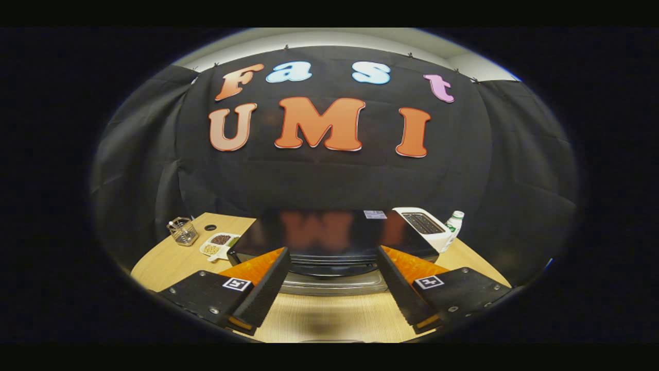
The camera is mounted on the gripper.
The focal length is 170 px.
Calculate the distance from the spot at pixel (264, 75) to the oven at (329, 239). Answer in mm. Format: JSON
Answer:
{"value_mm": 988}
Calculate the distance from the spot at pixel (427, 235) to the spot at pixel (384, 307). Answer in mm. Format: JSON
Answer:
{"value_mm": 237}
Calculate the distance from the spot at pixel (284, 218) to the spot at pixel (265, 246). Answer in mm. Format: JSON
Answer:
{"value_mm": 125}
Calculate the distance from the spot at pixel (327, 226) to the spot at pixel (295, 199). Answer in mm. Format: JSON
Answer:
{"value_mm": 546}
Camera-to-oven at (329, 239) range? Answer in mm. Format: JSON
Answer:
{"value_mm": 285}
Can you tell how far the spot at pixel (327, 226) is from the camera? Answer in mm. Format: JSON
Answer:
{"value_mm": 339}
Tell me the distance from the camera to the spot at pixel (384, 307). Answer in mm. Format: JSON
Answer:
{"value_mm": 280}
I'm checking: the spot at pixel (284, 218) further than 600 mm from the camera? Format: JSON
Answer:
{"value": false}
